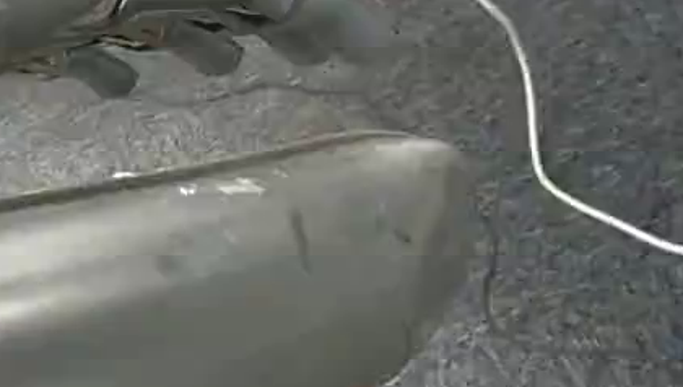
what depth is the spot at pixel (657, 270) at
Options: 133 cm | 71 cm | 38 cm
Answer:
71 cm
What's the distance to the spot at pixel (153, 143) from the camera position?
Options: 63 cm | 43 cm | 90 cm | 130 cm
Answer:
90 cm
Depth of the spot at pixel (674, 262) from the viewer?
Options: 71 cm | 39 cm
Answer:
71 cm
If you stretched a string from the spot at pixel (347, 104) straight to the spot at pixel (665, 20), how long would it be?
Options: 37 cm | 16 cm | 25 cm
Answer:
37 cm
